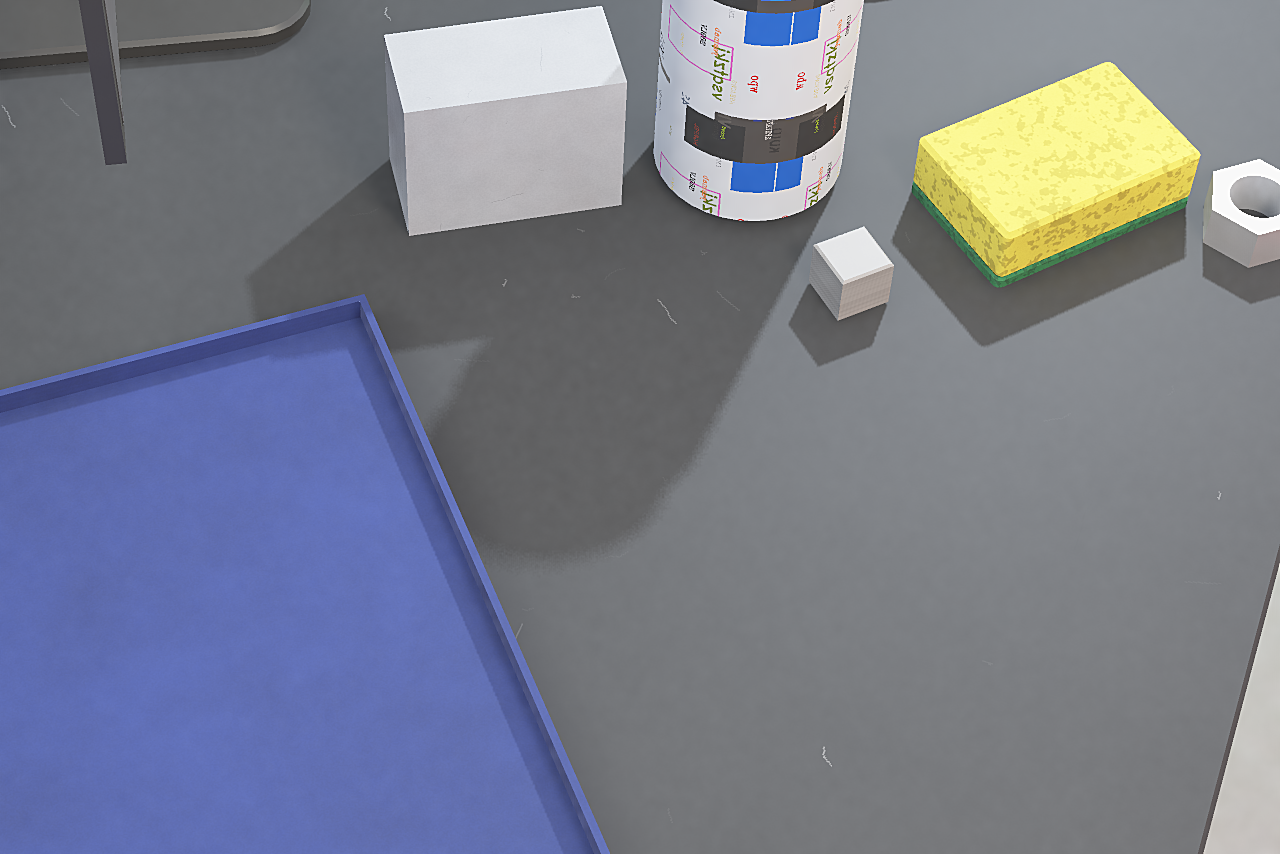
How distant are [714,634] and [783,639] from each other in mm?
26

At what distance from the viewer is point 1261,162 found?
115.4 cm

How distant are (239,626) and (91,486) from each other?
8.9 cm

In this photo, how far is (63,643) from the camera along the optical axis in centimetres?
100.0

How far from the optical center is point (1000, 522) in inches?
41.52

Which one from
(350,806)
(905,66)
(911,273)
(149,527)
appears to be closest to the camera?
(350,806)

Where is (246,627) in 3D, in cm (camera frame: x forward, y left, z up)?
(100.7, 14.5, -7.4)

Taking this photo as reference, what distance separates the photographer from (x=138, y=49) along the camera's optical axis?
119.1cm

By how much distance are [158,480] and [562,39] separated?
0.243 metres

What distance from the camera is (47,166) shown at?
3.785 feet

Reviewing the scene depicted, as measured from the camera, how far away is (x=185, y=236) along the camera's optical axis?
1.132 m

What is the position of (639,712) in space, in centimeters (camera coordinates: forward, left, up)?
(99.4, 0.0, -10.4)

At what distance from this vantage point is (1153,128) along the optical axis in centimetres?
114.7

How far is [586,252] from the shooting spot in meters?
1.135

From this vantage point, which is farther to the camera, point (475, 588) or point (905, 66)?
point (905, 66)

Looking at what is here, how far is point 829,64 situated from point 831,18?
2.6 cm

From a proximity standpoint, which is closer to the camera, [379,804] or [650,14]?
[379,804]
